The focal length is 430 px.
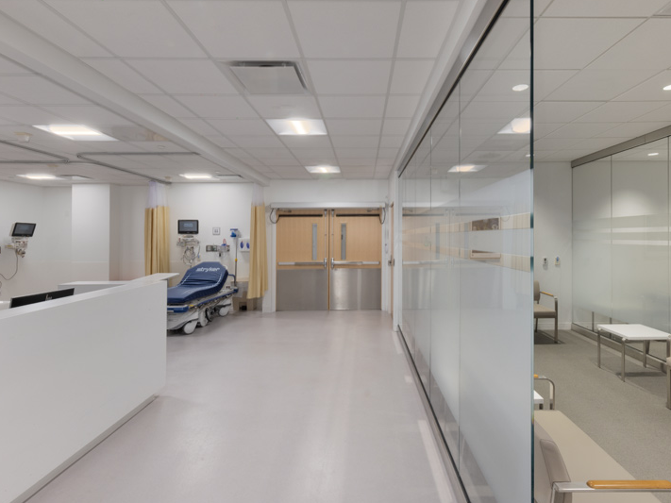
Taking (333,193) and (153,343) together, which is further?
(333,193)

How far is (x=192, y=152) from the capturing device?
6.11m

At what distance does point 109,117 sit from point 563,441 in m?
4.69

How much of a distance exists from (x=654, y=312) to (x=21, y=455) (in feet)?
19.9

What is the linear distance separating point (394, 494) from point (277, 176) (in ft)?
22.7

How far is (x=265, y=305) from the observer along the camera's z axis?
9.32 metres

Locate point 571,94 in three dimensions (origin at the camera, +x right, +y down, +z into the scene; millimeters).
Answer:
(2074, -1367, 3534)

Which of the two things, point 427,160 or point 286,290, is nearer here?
point 427,160

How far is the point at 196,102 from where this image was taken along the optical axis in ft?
13.5

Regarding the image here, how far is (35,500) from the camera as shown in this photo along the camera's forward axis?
8.96 ft

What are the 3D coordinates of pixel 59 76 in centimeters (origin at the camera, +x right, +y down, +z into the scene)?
(-189, -123, 337)

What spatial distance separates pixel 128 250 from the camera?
1006cm

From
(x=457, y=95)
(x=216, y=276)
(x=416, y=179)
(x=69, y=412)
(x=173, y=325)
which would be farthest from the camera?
(x=216, y=276)

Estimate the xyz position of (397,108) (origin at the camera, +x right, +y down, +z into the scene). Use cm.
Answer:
(62, -134, 406)

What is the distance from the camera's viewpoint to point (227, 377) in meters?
4.95

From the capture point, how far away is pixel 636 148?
514cm

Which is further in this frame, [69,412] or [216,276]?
[216,276]

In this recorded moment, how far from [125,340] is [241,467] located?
149 cm

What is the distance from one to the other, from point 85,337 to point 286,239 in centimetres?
660

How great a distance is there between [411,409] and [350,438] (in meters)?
0.78

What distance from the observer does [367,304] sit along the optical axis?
31.2 ft

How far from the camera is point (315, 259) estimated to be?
9657 mm

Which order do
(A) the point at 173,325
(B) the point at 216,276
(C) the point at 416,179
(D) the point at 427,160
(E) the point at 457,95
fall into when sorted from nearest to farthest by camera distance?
(E) the point at 457,95 < (D) the point at 427,160 < (C) the point at 416,179 < (A) the point at 173,325 < (B) the point at 216,276
